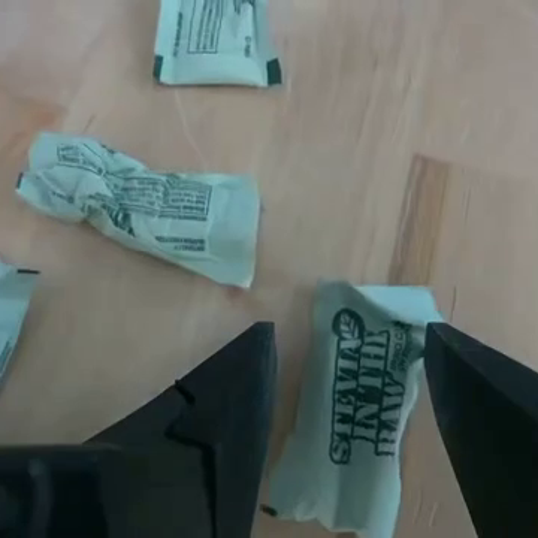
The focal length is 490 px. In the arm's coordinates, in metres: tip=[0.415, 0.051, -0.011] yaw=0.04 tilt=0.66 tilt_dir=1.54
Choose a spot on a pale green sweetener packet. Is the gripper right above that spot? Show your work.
Pale green sweetener packet: at (335, 478)
Spot straight below the gripper: (360, 348)
Offset right in the image ≈ -0.006 m
Offset up in the image ≈ -0.027 m
Image right, in the arm's axes = (cos(yaw), sin(yaw)) = (cos(0.04), sin(0.04)) = (0.999, 0.040)
Image up, in the arm's axes = (-sin(yaw), cos(yaw)) = (-0.040, 0.999)
Move = offset right × image right + offset up × image up = -0.006 × (0.999, 0.040) + (-0.027) × (-0.040, 0.999) = (-0.005, -0.027) m
Target = tip + move = (0.415, 0.051) + (-0.005, -0.027) = (0.410, 0.024) m
Length of the move = √((-0.005)² + (-0.027)²) = 0.027 m
Lined up (within 0.02 m)? 0.027 ≥ 0.02, so no
